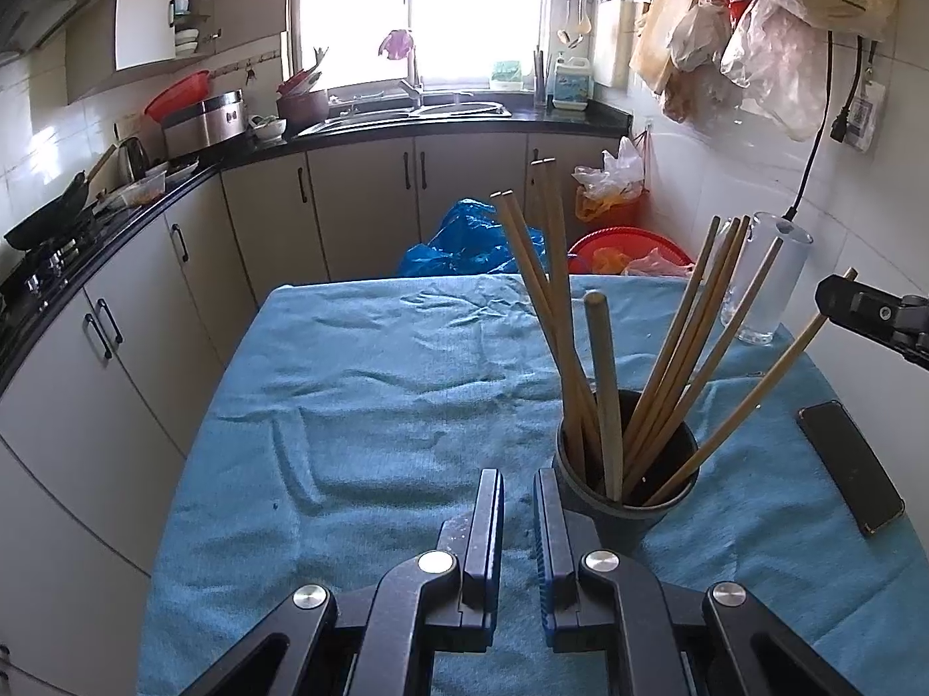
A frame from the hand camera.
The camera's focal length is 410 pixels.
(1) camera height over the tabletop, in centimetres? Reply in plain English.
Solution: The camera is at 27.1 cm.
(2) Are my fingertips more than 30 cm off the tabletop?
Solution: Nope.
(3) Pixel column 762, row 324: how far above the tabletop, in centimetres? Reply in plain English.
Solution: It's 2.5 cm up.
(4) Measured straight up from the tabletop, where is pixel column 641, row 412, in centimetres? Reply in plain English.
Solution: It's 10.0 cm up.
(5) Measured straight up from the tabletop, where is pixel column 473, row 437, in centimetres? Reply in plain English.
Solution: It's 0.0 cm up.
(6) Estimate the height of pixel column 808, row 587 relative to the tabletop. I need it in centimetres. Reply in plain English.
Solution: Its height is 0.0 cm.
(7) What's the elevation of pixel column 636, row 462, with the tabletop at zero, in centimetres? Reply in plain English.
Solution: It's 7.9 cm up.
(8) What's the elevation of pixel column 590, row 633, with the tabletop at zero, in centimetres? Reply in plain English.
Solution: Its height is 19.3 cm.
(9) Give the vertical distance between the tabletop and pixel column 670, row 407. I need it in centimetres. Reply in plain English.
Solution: It's 10.7 cm up.
